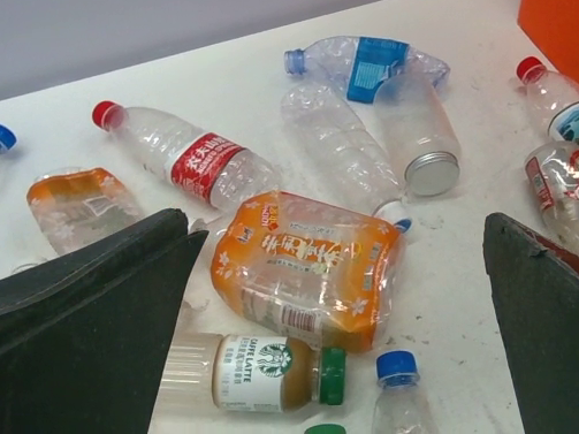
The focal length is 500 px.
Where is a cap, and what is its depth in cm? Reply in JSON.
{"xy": [332, 353], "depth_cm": 36.7}
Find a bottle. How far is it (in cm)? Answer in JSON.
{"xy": [569, 114], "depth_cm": 52.5}
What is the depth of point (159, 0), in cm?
63.7
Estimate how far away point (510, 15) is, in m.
0.757
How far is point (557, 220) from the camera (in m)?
0.458
